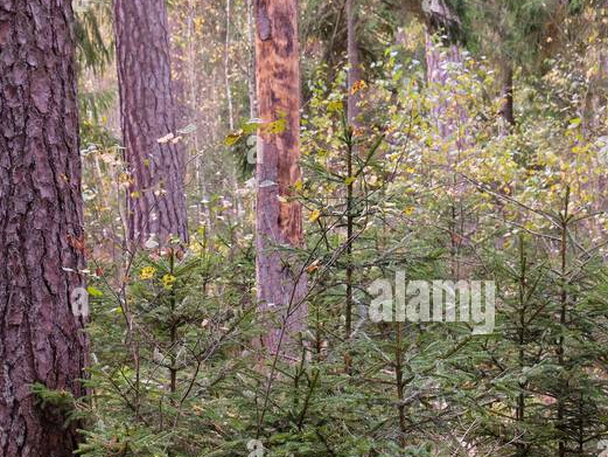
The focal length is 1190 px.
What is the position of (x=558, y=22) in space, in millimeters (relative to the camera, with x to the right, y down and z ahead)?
(5342, -4299, 25073)

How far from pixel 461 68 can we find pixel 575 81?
10.9ft

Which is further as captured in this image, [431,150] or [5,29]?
[431,150]

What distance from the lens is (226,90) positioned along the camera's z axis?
1610 inches

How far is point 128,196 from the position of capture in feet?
43.4

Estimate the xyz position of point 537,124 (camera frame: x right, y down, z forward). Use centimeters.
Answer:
(422, -188, 2147)

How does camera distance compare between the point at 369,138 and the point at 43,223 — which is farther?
the point at 369,138

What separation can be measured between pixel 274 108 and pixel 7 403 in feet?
13.8

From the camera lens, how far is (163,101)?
45.3ft

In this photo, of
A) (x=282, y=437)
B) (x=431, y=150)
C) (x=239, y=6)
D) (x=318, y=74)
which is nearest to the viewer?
(x=282, y=437)

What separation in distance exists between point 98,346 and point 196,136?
137ft

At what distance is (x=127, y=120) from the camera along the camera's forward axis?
44.9ft

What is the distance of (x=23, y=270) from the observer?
7167mm

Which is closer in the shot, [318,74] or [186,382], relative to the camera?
[186,382]

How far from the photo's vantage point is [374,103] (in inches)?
917

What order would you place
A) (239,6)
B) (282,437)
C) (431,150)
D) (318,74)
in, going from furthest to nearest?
(239,6) → (318,74) → (431,150) → (282,437)

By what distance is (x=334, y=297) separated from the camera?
7.15 m

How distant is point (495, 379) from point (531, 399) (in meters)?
1.27

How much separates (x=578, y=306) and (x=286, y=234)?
3252 millimetres

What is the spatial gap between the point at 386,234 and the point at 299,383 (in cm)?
178

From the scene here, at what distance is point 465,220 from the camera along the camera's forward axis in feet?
29.6

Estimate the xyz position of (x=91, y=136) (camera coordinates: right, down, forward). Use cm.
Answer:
(-319, -137, 1877)

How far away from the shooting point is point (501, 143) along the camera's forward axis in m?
18.5
